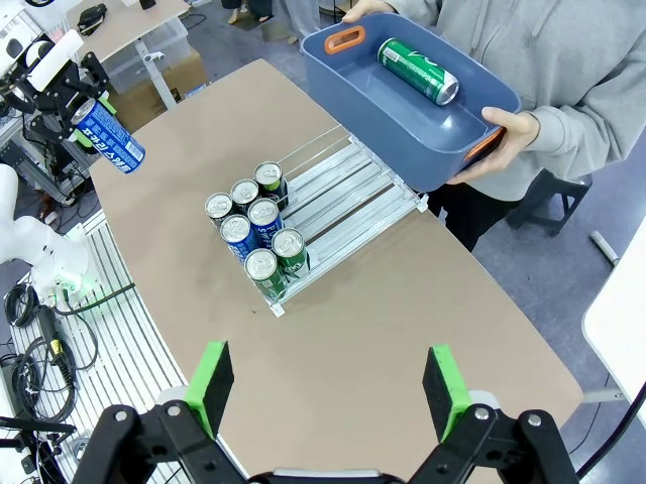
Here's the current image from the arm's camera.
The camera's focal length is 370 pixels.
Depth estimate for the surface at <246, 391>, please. 61.9 centimetres
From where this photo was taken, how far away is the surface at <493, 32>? 47.3 centimetres
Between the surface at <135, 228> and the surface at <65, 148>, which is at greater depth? the surface at <65, 148>
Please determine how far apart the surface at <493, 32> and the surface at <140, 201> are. 82.0 centimetres
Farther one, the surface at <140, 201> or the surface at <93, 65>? the surface at <140, 201>
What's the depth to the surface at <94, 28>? 142.1 centimetres
